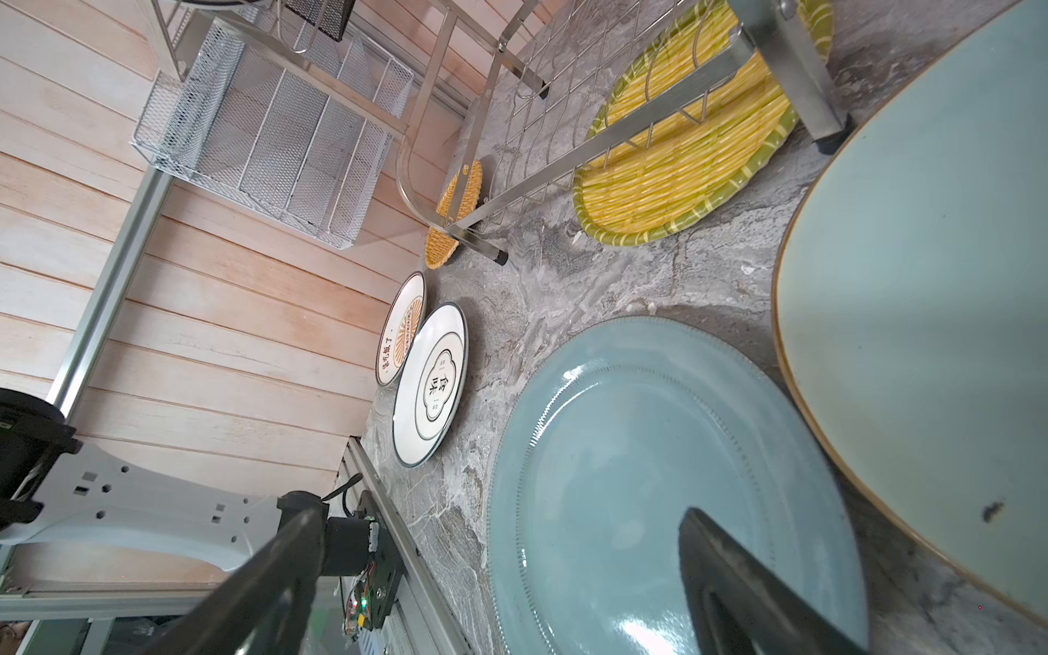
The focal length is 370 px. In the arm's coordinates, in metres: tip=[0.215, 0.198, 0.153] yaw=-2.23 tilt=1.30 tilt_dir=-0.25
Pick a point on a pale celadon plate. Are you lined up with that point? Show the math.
Pale celadon plate: pixel (911, 276)
Spot straight below the gripper: (754, 556)
Gap right in the picture ~ 0.095 m
Gap up in the picture ~ 0.085 m
Picture right, in the arm's axes = (cos(yaw), sin(yaw)) = (cos(-2.23), sin(-2.23)) = (-0.612, -0.790)
Picture up, in the arm's axes = (-sin(yaw), cos(yaw)) = (0.790, -0.612)
Move = gap right * picture right + gap up * picture up = 0.095 * (-0.612, -0.790) + 0.085 * (0.790, -0.612) = (0.009, -0.127) m
Goal = tip + move = (0.215, 0.198) + (0.009, -0.127) = (0.224, 0.071) m
Distance to move = sqrt(0.009**2 + (-0.127)**2) = 0.127 m
Lined up (within 0.02 m)? 0.127 >= 0.02, so no
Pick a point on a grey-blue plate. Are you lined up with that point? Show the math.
Grey-blue plate: pixel (649, 428)
Spot straight below the gripper: (754, 556)
Gap right in the picture ~ -0.029 m
Gap up in the picture ~ 0.061 m
Picture right, in the arm's axes = (cos(yaw), sin(yaw)) = (cos(-2.23), sin(-2.23)) = (-0.612, -0.790)
Picture up, in the arm's axes = (-sin(yaw), cos(yaw)) = (0.790, -0.612)
Move = gap right * picture right + gap up * picture up = -0.029 * (-0.612, -0.790) + 0.061 * (0.790, -0.612) = (0.066, -0.014) m
Goal = tip + move = (0.215, 0.198) + (0.066, -0.014) = (0.281, 0.184) m
Distance to move = sqrt(0.066**2 + (-0.014)**2) = 0.067 m
Lined up (within 0.02 m)? 0.067 >= 0.02, so no
